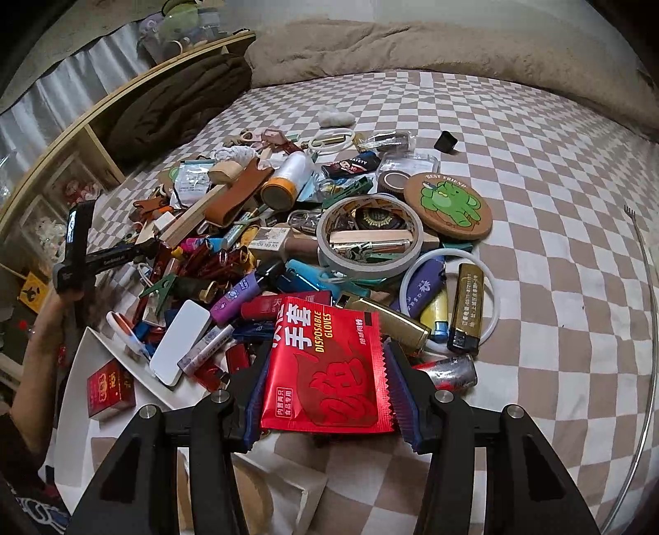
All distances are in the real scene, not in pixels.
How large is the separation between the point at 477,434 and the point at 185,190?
0.464m

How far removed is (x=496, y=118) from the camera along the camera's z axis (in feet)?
1.163

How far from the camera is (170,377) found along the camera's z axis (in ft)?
0.616

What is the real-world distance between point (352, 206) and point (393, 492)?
232mm

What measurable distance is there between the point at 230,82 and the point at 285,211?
84.6 centimetres

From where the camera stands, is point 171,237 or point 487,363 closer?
point 487,363

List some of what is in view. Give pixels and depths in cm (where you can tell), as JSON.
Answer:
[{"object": "beige blanket", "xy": [412, 45]}, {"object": "green animal", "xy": [448, 205], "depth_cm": 21.9}, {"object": "tape roll", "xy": [370, 238], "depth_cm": 21.4}, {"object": "white tray", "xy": [82, 370]}, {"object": "red box", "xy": [109, 389]}]

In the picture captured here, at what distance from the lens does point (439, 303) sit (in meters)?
0.182

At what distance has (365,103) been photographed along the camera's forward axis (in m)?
0.482

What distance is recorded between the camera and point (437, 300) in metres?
0.184

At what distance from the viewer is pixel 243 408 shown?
7.4 centimetres

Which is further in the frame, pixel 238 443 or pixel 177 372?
pixel 177 372

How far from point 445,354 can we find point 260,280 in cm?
16.7

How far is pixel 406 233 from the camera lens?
0.216 m

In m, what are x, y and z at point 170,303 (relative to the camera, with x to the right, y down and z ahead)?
(-0.181, 0.022, 0.243)

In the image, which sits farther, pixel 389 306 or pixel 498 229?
pixel 498 229

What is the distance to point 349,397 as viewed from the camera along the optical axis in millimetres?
98

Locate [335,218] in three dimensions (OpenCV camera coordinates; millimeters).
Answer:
(3, -59, 224)
